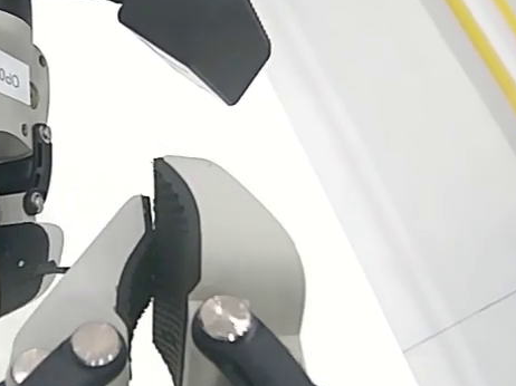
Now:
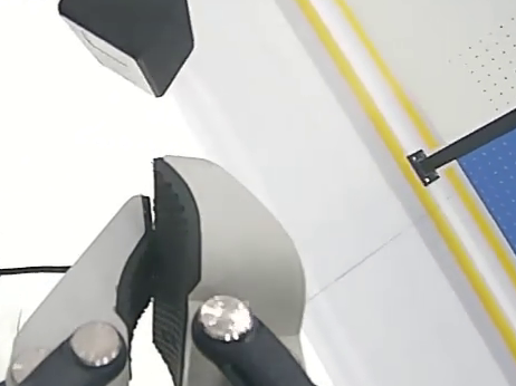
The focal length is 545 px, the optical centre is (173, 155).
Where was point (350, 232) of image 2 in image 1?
[497, 261]
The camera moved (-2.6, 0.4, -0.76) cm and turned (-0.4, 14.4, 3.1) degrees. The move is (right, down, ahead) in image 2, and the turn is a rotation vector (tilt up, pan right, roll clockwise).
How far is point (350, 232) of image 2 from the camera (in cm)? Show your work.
Match in image 1: (497, 261)
Lens distortion: too large to triangulate
Depth by eye ≈ 155.8 cm
